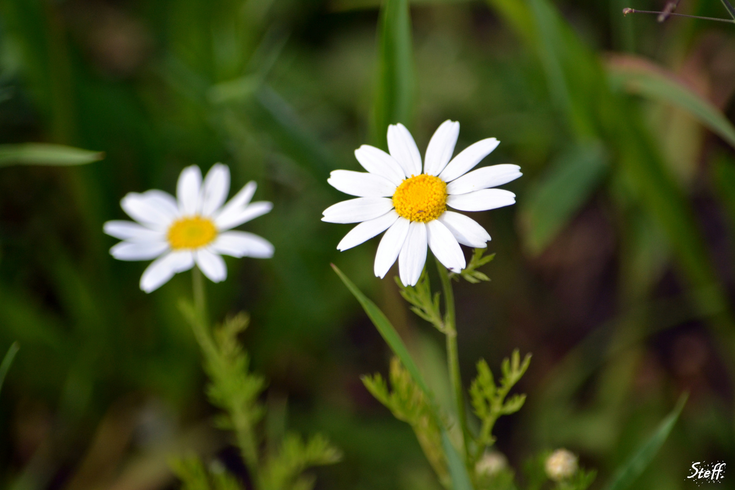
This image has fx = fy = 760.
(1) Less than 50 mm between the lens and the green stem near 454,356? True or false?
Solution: false
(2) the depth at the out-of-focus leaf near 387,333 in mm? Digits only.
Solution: 116
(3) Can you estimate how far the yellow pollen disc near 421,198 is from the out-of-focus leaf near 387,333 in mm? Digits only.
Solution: 21
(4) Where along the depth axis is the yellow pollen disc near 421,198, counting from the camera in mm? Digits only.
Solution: 118
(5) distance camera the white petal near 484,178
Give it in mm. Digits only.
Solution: 116
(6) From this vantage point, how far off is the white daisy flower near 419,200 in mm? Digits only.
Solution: 118
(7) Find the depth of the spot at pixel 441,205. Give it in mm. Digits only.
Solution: 118
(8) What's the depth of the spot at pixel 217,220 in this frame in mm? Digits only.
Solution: 154
